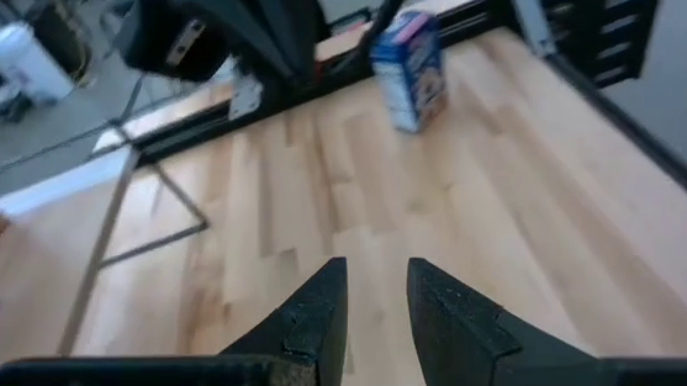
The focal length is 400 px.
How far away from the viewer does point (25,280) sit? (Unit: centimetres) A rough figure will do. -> Around 32 centimetres.
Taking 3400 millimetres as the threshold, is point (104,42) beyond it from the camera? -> Yep.
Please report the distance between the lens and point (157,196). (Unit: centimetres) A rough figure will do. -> Around 60 centimetres.
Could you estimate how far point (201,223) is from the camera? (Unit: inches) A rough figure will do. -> Around 21 inches.
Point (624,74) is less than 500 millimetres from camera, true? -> Nope.
